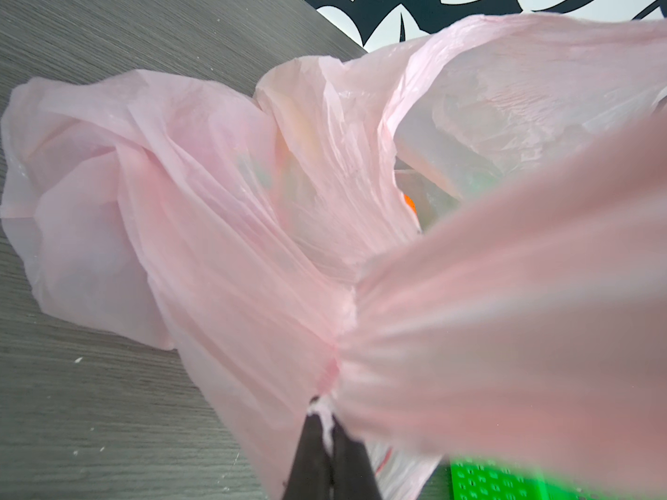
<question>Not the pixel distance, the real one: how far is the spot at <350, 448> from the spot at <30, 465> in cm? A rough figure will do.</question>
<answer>about 17 cm</answer>
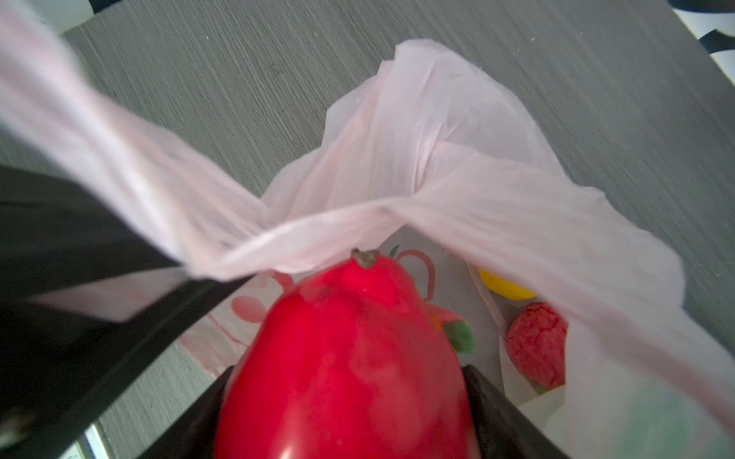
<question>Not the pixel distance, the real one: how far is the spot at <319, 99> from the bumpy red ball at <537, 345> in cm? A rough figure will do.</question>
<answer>about 29 cm</answer>
